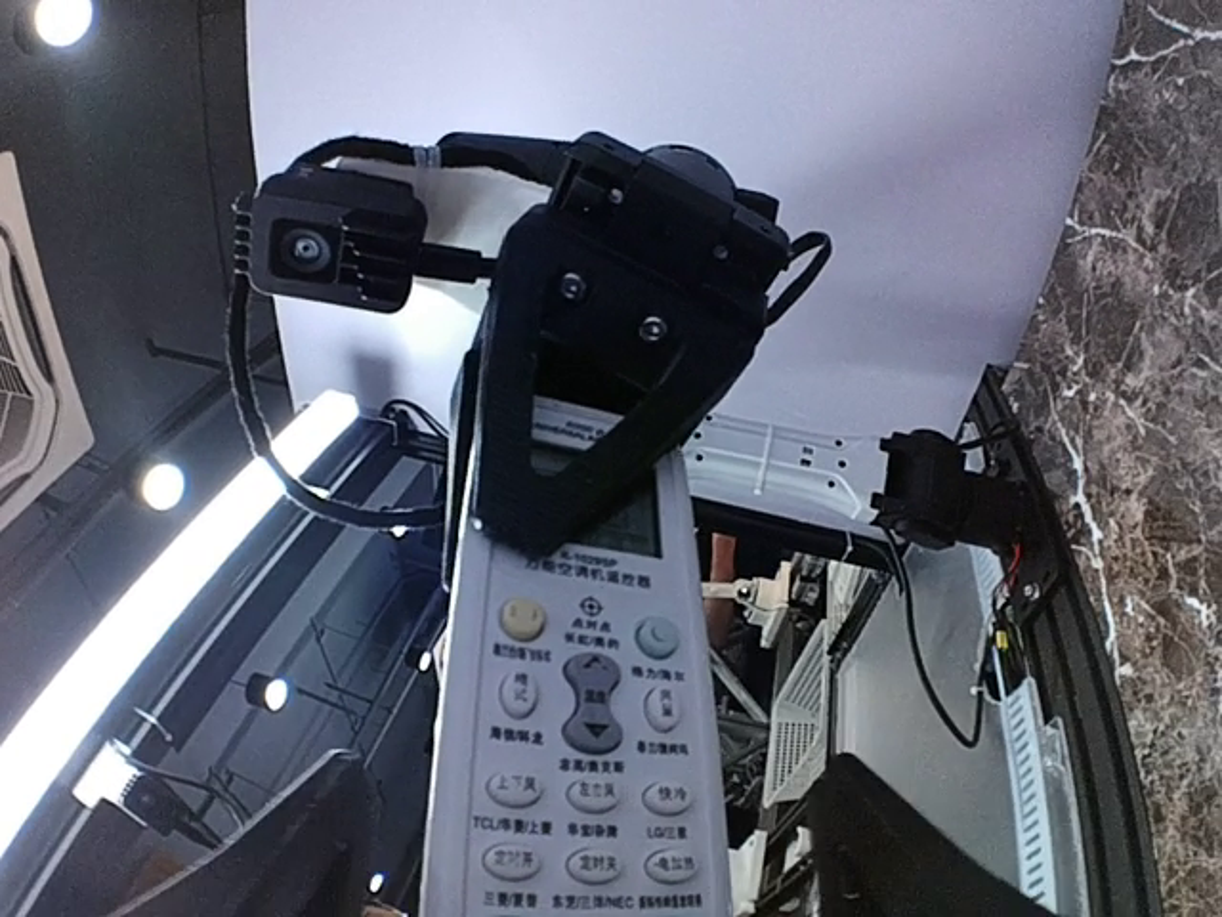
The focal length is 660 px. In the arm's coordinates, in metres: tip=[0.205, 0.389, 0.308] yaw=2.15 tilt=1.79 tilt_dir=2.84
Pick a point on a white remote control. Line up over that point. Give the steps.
White remote control: at (575, 803)
Where the gripper would land: (599, 793)
Error right in the picture ~ -0.002 m
Error up in the picture ~ -0.006 m
Picture right, in the arm's axes = (cos(yaw), sin(yaw)) = (cos(2.15), sin(2.15)) = (-0.547, 0.837)
Picture up, in the arm's axes = (-sin(yaw), cos(yaw)) = (-0.837, -0.547)
Move = error right * picture right + error up * picture up = -0.002 * (-0.547, 0.837) + (-0.006) * (-0.837, -0.547) = (0.006, 0.002) m
Goal = tip + move = (0.205, 0.389) + (0.006, 0.002) = (0.211, 0.391) m
Length of the move = sqrt(0.006**2 + 0.002**2) = 0.006 m
Lined up to begin with (within 0.02 m)? 0.006 < 0.02, so yes
